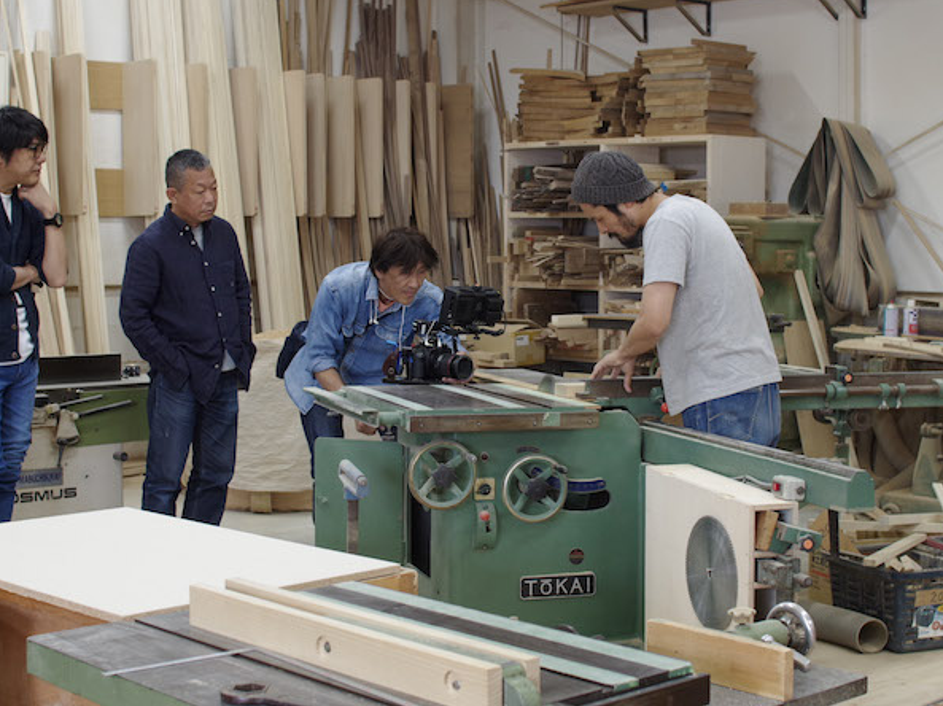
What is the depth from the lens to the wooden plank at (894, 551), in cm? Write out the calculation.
Opposite edges: (865, 565), (926, 535)
True size across the line of sight ≈ 23.3 cm
Apparent size = √((926 − 865)² + (565 − 535)²) = 68 px
Focal length ≈ 1590 px
Distance from the camera = focal length × true size / apparent size = 1590 × 23.3 / 68 = 544.8 cm
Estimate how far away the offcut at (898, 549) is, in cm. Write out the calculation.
Opposite edges: (865, 565), (926, 535)
True size across the line of sight ≈ 23.2 cm
Apparent size = √((926 − 865)² + (565 − 535)²) = 68 px
Distance from the camera = focal length × true size / apparent size = 1590 × 23.2 / 68 = 542.5 cm
